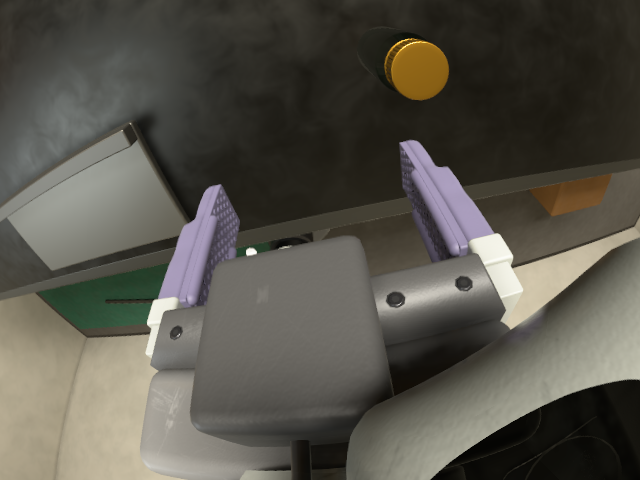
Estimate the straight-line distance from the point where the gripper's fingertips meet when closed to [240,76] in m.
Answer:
0.288

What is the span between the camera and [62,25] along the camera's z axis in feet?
0.752

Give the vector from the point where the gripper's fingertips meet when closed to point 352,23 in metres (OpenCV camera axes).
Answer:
(0.045, -0.247, 0.152)

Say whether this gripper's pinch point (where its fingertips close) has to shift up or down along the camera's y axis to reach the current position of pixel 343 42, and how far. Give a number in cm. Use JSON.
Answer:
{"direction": "up", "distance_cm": 22.7}

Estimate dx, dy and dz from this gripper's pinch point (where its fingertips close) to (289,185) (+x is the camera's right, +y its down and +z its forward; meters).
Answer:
(-0.046, -0.059, 0.323)

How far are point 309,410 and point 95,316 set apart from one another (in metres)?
3.140

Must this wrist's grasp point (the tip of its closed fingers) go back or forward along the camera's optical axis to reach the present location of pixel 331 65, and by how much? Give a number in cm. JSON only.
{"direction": "forward", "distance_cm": 19.2}

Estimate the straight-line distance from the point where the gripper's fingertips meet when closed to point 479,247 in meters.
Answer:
0.096

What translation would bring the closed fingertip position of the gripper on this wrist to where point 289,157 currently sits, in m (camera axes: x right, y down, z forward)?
(-0.043, -0.097, 0.287)

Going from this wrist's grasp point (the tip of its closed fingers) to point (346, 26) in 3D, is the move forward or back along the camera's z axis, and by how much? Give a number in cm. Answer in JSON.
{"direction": "forward", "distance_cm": 15.5}

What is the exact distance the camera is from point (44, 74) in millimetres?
269

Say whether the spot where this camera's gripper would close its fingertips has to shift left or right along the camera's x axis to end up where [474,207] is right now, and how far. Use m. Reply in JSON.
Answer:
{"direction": "right", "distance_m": 0.059}

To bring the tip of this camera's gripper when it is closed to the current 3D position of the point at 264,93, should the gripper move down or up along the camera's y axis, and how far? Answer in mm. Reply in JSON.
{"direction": "up", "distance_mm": 171}

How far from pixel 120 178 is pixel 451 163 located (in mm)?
564

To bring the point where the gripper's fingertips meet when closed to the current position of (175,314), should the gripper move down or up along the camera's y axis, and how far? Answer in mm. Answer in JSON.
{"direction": "down", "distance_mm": 53}

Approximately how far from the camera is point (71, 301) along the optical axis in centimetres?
203.6

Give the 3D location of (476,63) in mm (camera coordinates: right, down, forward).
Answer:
(232, -262, 343)

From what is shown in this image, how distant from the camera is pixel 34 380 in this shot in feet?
5.366

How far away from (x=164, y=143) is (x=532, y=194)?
2.065 m

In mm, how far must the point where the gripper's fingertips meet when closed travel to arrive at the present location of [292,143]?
296
